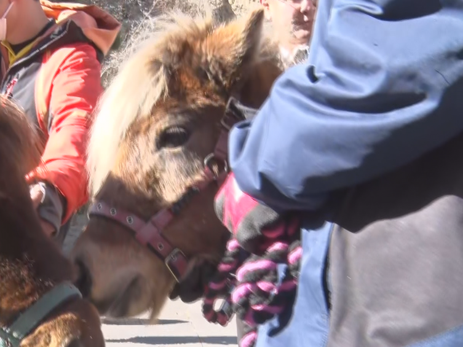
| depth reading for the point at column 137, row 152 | 1.45 m |
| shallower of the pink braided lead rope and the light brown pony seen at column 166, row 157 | the pink braided lead rope |
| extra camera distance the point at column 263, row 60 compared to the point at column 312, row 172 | 0.41 m |
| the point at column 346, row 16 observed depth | 1.05 m |
